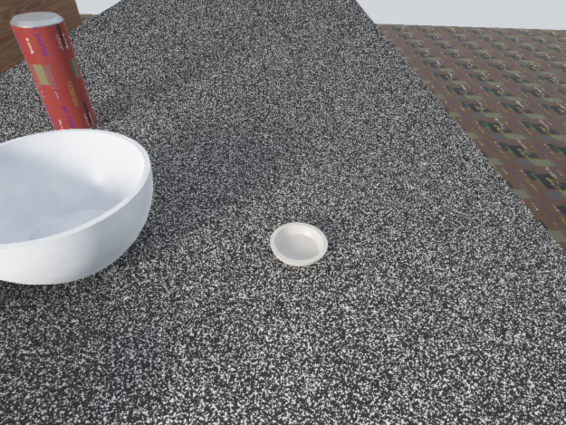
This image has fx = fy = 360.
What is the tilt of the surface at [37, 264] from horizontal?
~81 degrees

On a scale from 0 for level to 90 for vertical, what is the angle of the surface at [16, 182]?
~69 degrees

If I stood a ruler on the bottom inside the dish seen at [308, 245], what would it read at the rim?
~0.8 centimetres

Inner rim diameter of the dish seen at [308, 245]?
~4.4 centimetres

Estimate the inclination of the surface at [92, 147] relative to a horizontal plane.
~83 degrees

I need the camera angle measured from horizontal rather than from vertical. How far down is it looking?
~40 degrees

